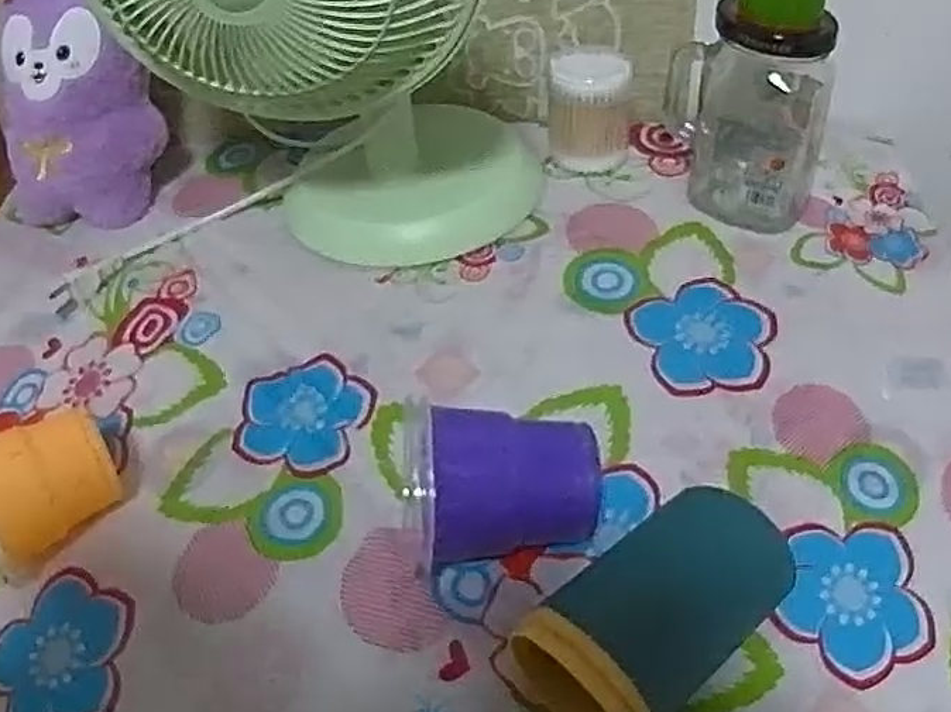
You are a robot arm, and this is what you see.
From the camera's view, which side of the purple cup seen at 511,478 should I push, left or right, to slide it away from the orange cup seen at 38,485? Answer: left
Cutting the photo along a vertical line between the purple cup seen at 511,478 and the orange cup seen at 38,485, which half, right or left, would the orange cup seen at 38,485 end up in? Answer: left
